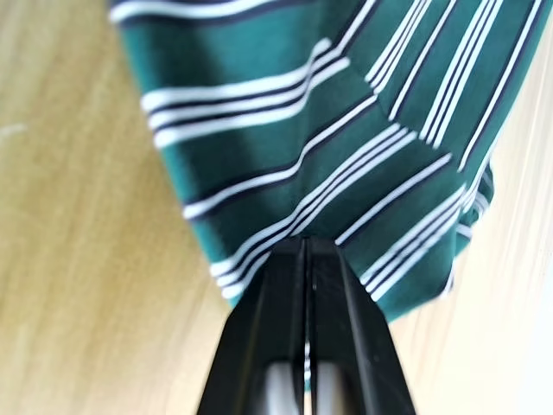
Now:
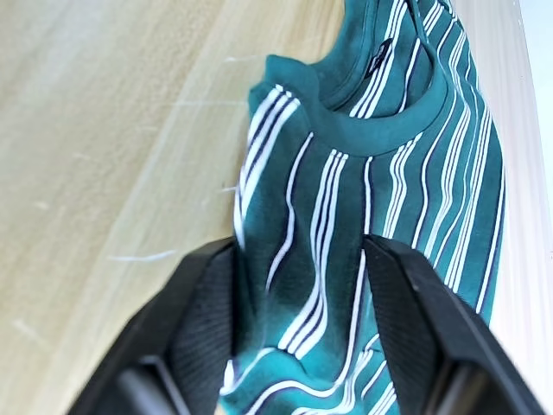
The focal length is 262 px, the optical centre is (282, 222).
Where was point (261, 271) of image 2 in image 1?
moved
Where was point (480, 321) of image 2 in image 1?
on the gripper
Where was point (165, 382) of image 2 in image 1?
on the gripper
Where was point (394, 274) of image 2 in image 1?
on the gripper
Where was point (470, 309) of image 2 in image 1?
on the gripper
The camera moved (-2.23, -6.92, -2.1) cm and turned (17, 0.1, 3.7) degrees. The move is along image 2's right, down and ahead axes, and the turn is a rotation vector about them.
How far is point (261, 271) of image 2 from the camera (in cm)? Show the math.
In image 1: it moved, so can't triangulate
Estimated depth ≈ 8.4 cm
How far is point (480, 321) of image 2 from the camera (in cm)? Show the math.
In image 1: it moves with the camera, so can't triangulate
Estimated depth ≈ 5.9 cm
